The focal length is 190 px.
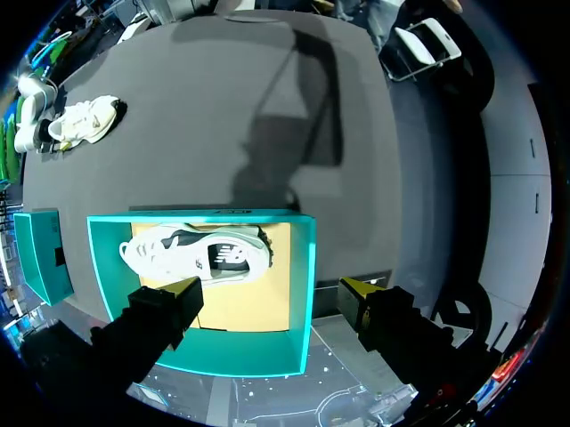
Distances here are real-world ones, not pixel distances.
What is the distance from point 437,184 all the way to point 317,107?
162.6cm

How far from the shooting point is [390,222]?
40.0cm

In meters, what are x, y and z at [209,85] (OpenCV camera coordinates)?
(-0.151, -0.282, 0.333)

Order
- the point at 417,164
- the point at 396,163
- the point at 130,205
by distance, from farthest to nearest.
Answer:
the point at 417,164, the point at 396,163, the point at 130,205

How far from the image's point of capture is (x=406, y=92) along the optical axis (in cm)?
115.8

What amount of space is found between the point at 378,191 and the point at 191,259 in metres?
0.41

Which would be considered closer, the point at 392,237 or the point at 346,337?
the point at 346,337

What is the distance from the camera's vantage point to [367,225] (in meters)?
0.39

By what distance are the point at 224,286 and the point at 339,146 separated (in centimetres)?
38.4

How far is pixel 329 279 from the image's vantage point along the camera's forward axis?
39.3 cm

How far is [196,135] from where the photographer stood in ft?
1.12

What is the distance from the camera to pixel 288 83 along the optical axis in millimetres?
349

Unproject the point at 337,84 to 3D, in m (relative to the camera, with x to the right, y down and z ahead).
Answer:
(0.145, -0.305, 0.361)

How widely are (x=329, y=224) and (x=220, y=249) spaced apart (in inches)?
8.68

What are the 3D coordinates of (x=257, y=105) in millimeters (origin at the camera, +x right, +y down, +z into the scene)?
(-41, -222, 348)

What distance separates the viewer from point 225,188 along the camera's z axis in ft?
1.17

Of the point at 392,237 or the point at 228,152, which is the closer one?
the point at 228,152

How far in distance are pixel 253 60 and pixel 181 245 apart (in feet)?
1.41

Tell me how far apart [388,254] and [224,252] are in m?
0.38

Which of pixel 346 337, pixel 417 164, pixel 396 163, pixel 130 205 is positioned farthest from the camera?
pixel 417 164

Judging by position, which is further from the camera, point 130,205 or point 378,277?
point 378,277

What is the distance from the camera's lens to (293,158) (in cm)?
36.4

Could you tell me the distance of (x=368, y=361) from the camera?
0.18 metres
